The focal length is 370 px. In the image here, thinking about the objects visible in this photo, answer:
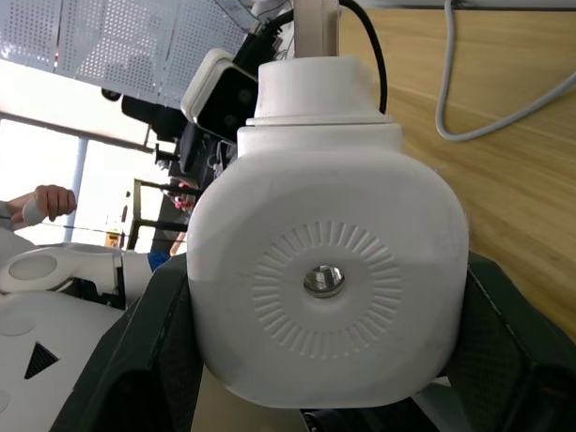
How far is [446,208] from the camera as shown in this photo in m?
0.07

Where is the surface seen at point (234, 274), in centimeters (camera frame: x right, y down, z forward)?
(-1.1, 1.2, 7.2)

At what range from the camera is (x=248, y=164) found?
0.229 feet

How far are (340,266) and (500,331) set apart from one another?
1.17 inches

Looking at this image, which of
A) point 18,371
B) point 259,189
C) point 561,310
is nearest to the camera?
point 259,189

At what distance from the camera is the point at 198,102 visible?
0.22 m

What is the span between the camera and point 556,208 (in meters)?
0.31

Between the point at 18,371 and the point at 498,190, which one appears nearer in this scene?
the point at 18,371

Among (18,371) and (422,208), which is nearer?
(422,208)

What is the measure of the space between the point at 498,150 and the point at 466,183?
45 mm

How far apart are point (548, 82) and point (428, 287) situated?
356 mm

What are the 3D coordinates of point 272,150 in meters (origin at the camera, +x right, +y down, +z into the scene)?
(-0.003, -0.013, 0.073)

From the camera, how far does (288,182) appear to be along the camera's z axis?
2.68 inches

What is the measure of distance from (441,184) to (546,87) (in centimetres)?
34.9

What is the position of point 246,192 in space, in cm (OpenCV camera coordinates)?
(-0.8, -0.4, 6.9)

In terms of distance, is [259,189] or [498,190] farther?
[498,190]

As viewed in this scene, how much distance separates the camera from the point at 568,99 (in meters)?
0.31

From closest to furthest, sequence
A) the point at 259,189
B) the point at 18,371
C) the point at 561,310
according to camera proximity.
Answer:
the point at 259,189 → the point at 18,371 → the point at 561,310

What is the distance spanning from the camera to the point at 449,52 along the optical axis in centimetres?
43.4

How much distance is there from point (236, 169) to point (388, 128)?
31mm

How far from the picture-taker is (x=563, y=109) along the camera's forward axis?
1.030 feet

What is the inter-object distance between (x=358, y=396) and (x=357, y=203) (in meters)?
0.04

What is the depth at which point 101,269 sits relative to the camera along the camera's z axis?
0.34 metres
